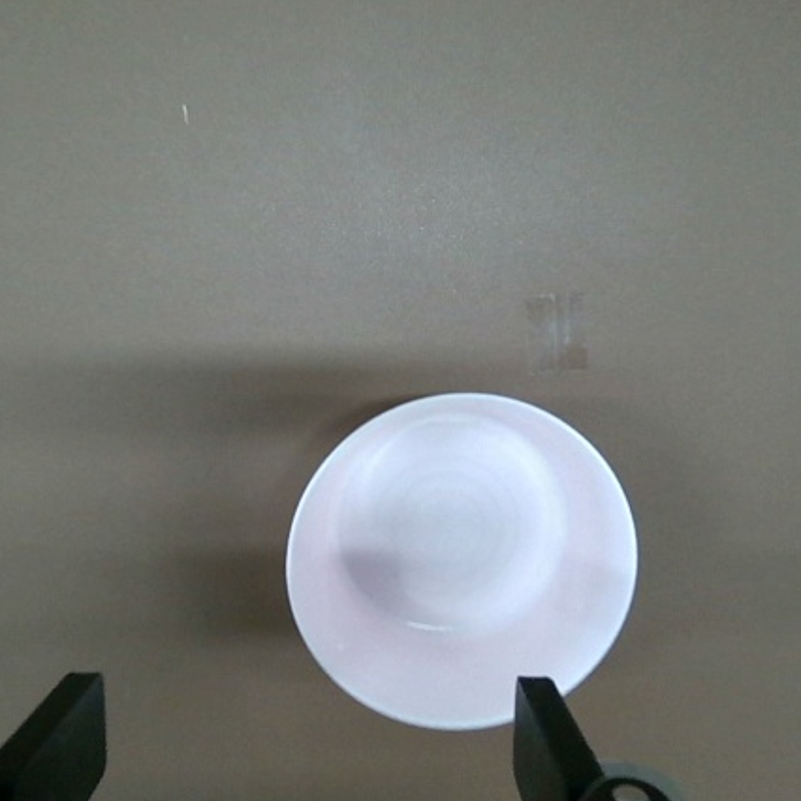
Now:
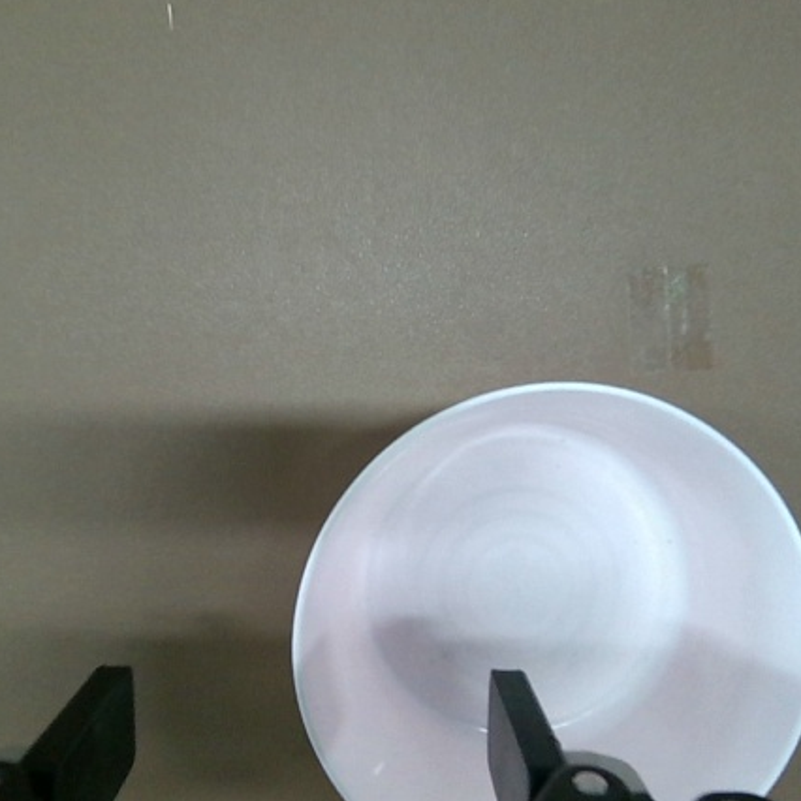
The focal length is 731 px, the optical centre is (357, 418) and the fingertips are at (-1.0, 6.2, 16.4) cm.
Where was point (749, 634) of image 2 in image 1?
[599, 561]
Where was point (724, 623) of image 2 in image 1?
[586, 554]
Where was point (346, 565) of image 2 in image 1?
[323, 513]
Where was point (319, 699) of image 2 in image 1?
[304, 604]
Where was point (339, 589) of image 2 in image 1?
[318, 530]
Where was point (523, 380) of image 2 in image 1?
[447, 388]
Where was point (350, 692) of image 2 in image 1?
[325, 597]
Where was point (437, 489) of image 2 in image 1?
[387, 458]
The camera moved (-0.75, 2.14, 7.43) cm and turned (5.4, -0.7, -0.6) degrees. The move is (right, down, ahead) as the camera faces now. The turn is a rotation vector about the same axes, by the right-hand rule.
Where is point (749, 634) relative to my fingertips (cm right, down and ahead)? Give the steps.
Same point in image 1: (599, 561)
Lens distortion: small
Without the rotation = (599, 561) rotated by (-5.4, 0.7, 0.6) degrees = (613, 638)
Parallax in x = 613 - 749 = -136 px
Pixels from centre = 613 - 357 = 256 px
Depth = (focal length * move right - pixels from centre * move ahead) / parallax = (731 * (-0.75) - 256 * 7.43) / (-136) = (-548.25 - 1902.08) / (-136) = -2450.33 / (-136) = 18.0 cm
Right of the camera ~ 9.8 cm
Down from the camera ~ 5.4 cm
Offset = (right, down, depth) - fingertips = (9.8, 5.4, 18.0) - (-1.0, 6.2, 16.4) = (10.8, -0.8, 1.6) cm
Would closing now pinch that exact spot? no
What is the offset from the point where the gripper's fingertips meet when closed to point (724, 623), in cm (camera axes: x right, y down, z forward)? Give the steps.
Same point in image 1: (586, 554)
Lens distortion: small
Without the rotation = (586, 554) rotated by (-5.4, 0.7, 0.6) degrees = (599, 630)
Parallax in x = 599 - 724 = -125 px
Pixels from centre = 599 - 357 = 242 px
Depth = (focal length * move right - pixels from centre * move ahead) / parallax = (731 * (-0.75) - 242 * 7.43) / (-125) = (-548.25 - 1798.06) / (-125) = -2346.31 / (-125) = 18.8 cm
Right of the camera = (x - centre x) * depth / focal length = (724 - 357) * 18.8 / 731 = 9.4 cm
Down from the camera = (y - centre y) * depth / focal length = (623 - 418) * 18.8 / 731 = 5.3 cm
Offset = (right, down, depth) - fingertips = (9.4, 5.3, 18.8) - (-1.0, 6.2, 16.4) = (10.4, -0.9, 2.4) cm
Would closing now pinch that exact spot? no
